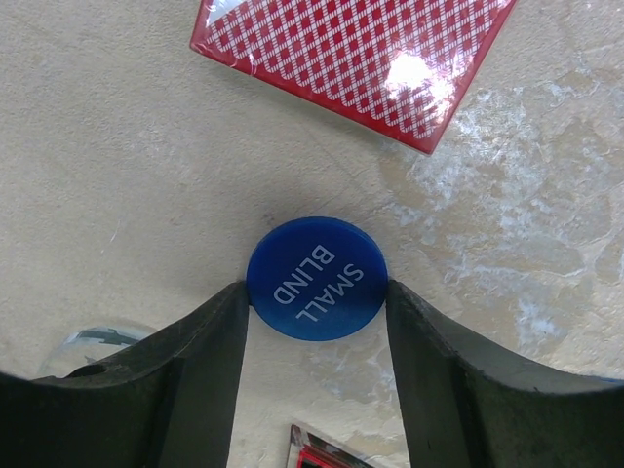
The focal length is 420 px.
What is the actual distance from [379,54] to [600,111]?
74 mm

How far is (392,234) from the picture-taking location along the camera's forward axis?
0.141m

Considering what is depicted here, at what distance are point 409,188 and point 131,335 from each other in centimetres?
11.6

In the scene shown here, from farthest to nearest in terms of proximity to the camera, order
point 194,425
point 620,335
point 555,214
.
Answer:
point 620,335 → point 555,214 → point 194,425

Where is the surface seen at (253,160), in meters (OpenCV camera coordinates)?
(-0.018, -0.022, 0.130)

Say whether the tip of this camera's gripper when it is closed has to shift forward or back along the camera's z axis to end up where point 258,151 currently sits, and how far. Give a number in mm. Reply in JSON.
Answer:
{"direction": "back", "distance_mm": 19}

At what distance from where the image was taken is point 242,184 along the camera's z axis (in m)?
0.134

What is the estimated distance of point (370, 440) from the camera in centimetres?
18.4

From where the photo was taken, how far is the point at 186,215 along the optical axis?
0.456 ft

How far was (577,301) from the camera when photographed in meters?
0.151

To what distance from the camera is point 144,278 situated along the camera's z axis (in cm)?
15.0

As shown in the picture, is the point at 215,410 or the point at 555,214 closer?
the point at 215,410

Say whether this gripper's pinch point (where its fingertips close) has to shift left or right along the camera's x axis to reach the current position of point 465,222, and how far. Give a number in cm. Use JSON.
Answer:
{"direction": "right", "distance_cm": 5.0}

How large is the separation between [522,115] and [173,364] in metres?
0.115

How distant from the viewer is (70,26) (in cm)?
11.5

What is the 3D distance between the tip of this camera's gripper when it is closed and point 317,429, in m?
0.066

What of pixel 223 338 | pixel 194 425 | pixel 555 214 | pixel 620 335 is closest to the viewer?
pixel 194 425

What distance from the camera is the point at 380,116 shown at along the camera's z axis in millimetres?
103

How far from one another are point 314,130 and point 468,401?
8.6 cm

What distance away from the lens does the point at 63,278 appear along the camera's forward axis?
15.0cm

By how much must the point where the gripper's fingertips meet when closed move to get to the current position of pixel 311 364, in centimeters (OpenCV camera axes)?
(-0.1, 2.3, 1.8)

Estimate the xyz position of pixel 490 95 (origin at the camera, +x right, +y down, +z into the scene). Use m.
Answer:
(0.052, -0.040, 0.121)

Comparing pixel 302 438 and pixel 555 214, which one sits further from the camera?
pixel 302 438

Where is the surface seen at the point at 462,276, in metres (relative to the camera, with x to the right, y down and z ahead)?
(0.053, 0.015, 0.147)

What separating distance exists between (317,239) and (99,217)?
0.237 ft

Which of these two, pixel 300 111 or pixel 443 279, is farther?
pixel 443 279

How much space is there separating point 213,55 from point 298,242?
58mm
